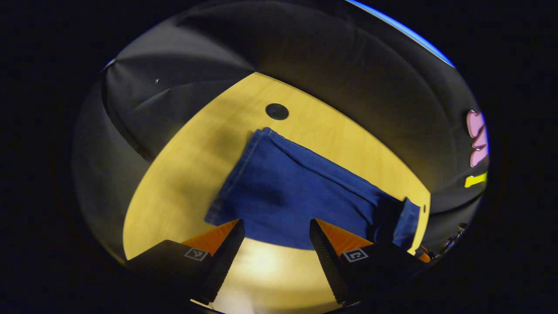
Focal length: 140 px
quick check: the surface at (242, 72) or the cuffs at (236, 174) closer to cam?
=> the cuffs at (236, 174)
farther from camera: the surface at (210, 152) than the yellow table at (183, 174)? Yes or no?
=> yes
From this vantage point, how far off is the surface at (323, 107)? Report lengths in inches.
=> 13.8 inches
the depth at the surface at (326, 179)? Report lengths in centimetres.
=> 26.2 centimetres
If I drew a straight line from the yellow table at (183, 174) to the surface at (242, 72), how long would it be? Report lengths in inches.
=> 13.6 inches
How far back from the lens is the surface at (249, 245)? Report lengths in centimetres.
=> 18.1 centimetres
